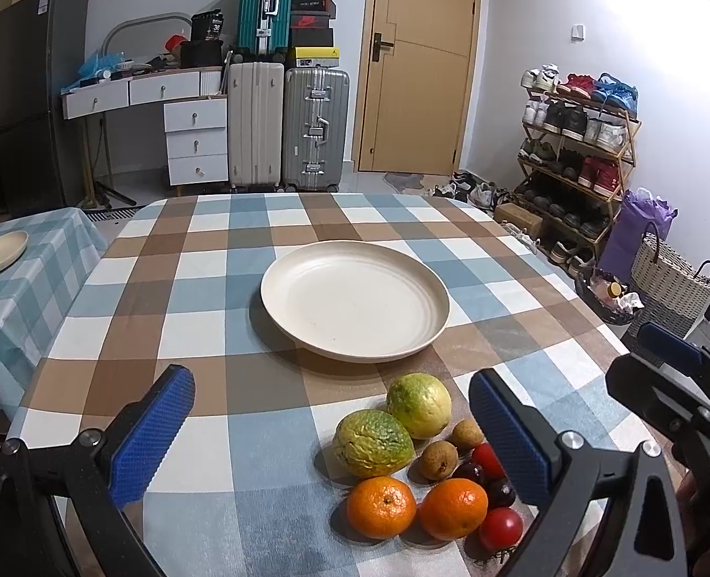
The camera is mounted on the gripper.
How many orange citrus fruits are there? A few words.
Two citrus fruits

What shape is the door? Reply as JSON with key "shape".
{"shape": "rectangular"}

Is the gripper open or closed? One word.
Open

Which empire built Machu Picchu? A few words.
The Inca Empire

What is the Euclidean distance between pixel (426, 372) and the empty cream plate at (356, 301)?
Around 0.126 m

